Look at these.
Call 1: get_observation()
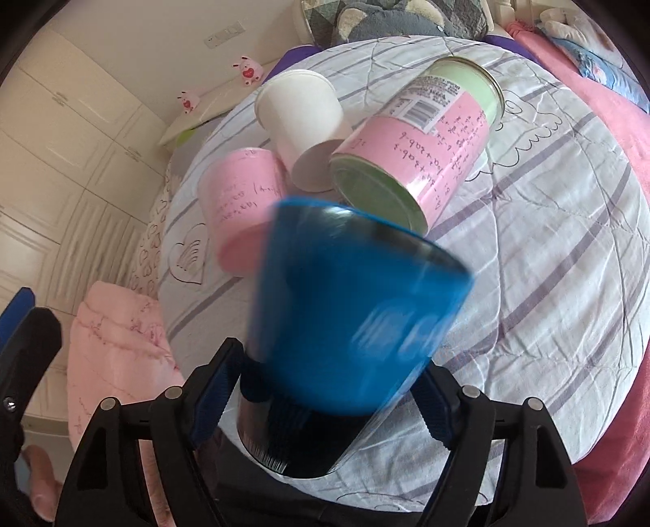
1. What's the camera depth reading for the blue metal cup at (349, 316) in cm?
6.6 cm.
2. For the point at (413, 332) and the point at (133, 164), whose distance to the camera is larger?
The point at (133, 164).
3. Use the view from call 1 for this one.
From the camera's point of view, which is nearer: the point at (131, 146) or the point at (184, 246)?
The point at (184, 246).
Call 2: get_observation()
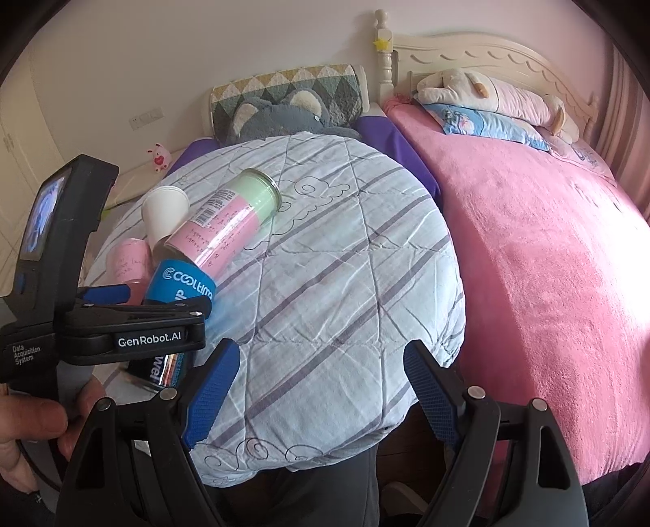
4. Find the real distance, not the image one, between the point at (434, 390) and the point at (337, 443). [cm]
11.9 cm.
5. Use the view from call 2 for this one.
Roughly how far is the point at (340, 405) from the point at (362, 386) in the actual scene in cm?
2.1 cm.
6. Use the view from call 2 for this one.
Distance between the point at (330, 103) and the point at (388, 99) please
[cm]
33.9 cm.
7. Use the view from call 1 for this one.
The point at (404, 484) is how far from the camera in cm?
9.8 cm.
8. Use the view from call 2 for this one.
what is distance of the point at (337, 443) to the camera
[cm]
16.0 cm.
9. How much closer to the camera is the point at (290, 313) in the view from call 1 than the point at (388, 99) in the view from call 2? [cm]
88.3 cm.
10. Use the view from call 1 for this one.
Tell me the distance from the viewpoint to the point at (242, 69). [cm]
83.4 cm.
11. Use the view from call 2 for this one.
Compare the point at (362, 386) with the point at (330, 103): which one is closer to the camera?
The point at (362, 386).
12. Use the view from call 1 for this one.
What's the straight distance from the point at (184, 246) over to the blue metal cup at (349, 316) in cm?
22.1 cm.
